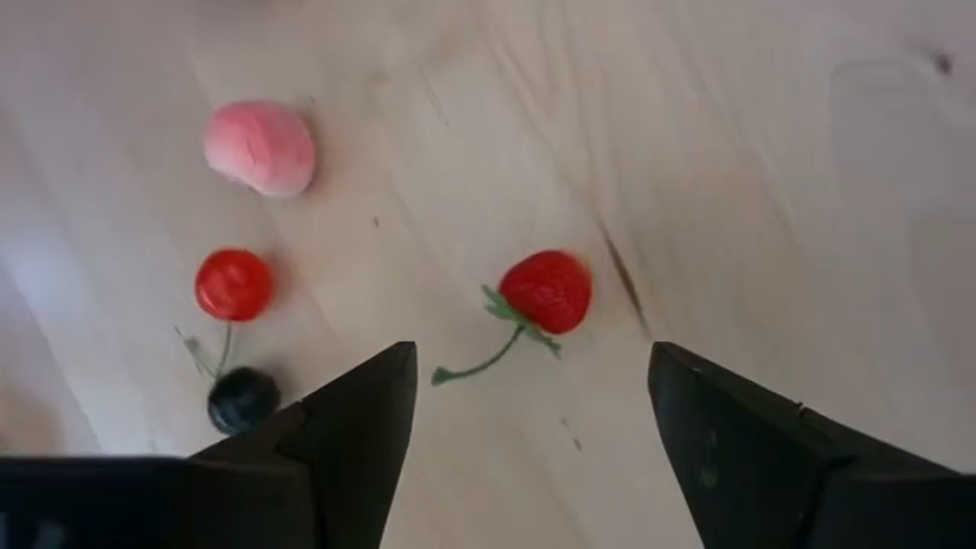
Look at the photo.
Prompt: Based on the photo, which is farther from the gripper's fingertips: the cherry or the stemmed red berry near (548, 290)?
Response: the cherry

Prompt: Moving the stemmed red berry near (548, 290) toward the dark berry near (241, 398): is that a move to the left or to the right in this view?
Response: left

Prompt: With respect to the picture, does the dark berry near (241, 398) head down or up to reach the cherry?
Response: up

